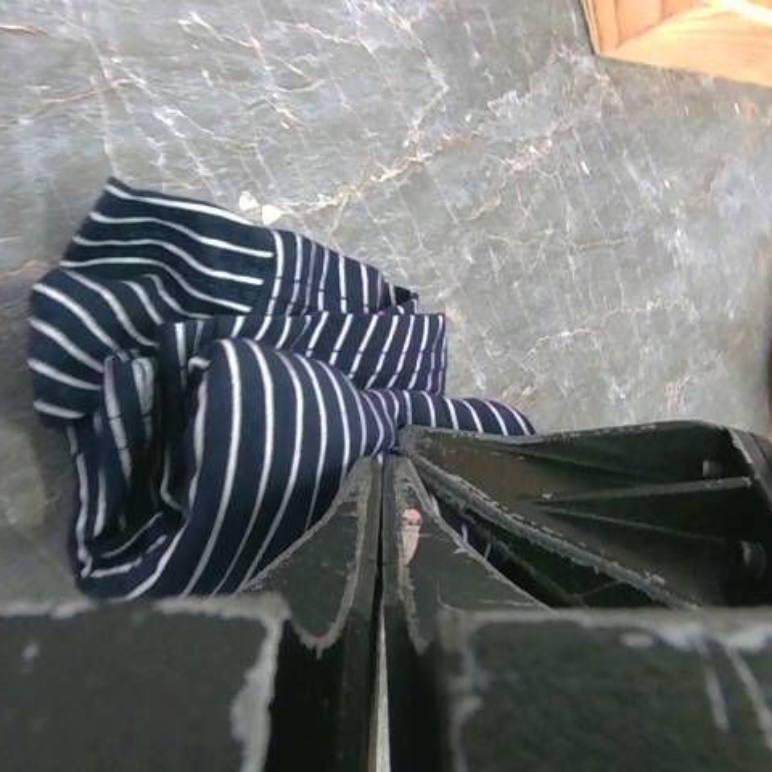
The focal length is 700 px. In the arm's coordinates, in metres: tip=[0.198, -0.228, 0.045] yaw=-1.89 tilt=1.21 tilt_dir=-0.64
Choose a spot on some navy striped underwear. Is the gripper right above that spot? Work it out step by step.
Navy striped underwear: pixel (242, 361)
Going straight down, the gripper lands at: (286, 486)
Gap right in the picture ≈ -0.030 m
Gap up in the picture ≈ 0.023 m
Picture right, in the arm's axes = (cos(yaw), sin(yaw)) = (cos(-1.89), sin(-1.89)) = (-0.314, -0.949)
Picture up, in the arm's axes = (-sin(yaw), cos(yaw)) = (0.949, -0.314)
Move = gap right × picture right + gap up × picture up = -0.030 × (-0.314, -0.949) + 0.023 × (0.949, -0.314) = (0.031, 0.021) m
Goal = tip + move = (0.198, -0.228) + (0.031, 0.021) = (0.229, -0.207) m
Length of the move = √(0.031² + 0.021²) = 0.037 m
Lined up (within 0.02 m)? 0.037 ≥ 0.02, so no
